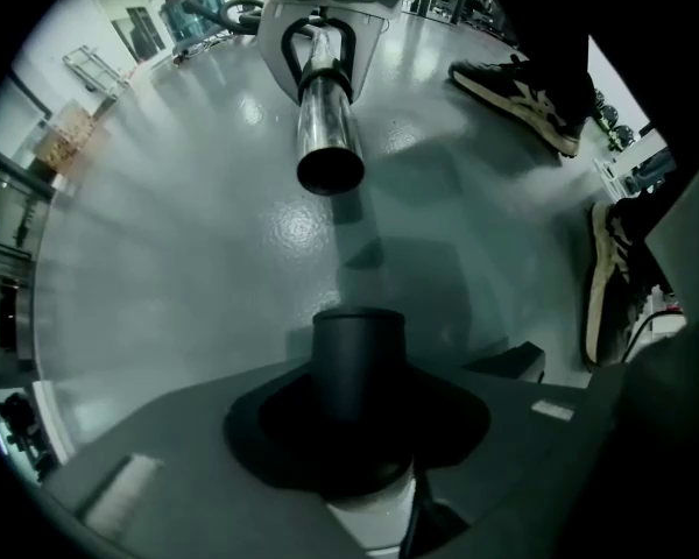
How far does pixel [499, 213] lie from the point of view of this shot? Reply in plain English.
The distance from the camera to pixel [499, 213] is 13.8 centimetres.
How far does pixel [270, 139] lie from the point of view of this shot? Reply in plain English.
The distance from the camera to pixel [270, 139] is 15.0 centimetres.
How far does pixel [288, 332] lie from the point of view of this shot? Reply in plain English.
The distance from the camera to pixel [288, 332] is 12.2 centimetres.
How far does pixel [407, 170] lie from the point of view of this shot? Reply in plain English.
The distance from the camera to pixel [407, 170] is 14.4 centimetres.
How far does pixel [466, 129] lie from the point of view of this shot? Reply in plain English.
The distance from the camera to pixel [466, 129] is 15.8 centimetres.
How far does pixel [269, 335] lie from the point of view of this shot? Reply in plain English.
The distance from the camera to pixel [269, 335] is 12.1 centimetres.
